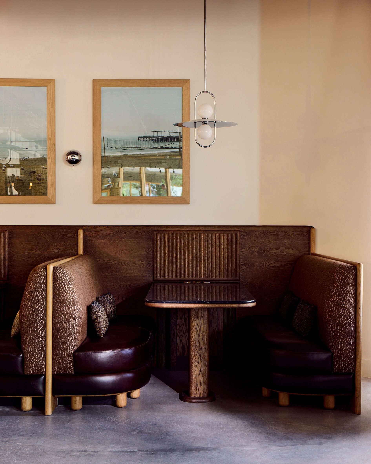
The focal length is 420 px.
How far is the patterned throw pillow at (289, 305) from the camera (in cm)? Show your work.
Opposite edges: (293, 294), (283, 320)
True size: about 24.5 cm
Size in pixels = sqrt((293 - 283)^2 + (320 - 294)^2) = 28 px
Distance from the camera = focal length * true size / size in pixels = 420 * 24.5 / 28 = 367.5 cm
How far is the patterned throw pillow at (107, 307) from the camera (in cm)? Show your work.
Opposite edges: (101, 295), (115, 318)
True size: about 22.7 cm
Size in pixels = sqrt((115 - 101)^2 + (318 - 295)^2) = 27 px
Distance from the camera = focal length * true size / size in pixels = 420 * 22.7 / 27 = 353.1 cm
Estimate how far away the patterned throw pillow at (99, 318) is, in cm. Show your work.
Opposite edges: (92, 302), (104, 334)
True size: about 26.0 cm
Size in pixels = sqrt((104 - 92)^2 + (334 - 302)^2) = 34 px
Distance from the camera = focal length * true size / size in pixels = 420 * 26.0 / 34 = 321.2 cm
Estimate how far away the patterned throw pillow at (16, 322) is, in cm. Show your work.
Opposite edges: (17, 311), (17, 335)
True size: about 17.6 cm
Size in pixels = 335 - 311 = 24 px
Distance from the camera = focal length * true size / size in pixels = 420 * 17.6 / 24 = 308.0 cm
